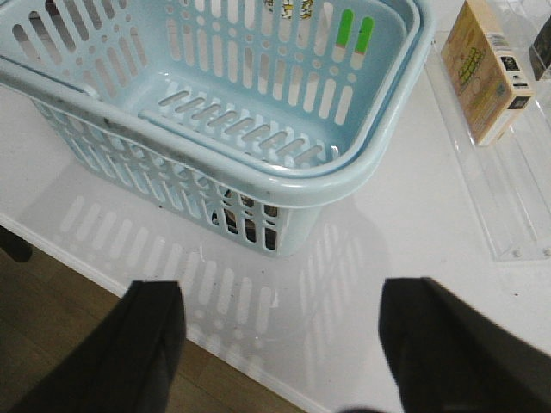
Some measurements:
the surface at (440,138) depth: 0.502 meters
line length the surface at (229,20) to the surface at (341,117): 0.154 meters
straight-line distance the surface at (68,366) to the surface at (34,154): 0.447 meters
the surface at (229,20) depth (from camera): 0.431 meters
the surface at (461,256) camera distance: 0.424 meters
